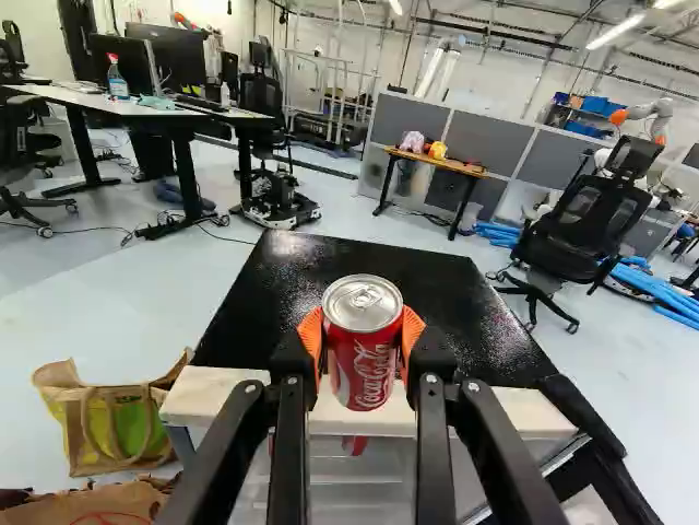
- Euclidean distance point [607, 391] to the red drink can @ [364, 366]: 1.95 m
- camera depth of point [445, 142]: 2.87 m
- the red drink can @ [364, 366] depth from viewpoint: 0.18 m
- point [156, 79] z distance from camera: 1.67 m
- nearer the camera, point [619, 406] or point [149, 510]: point [149, 510]
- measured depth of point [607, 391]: 1.42 m
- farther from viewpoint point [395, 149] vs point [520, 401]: point [395, 149]
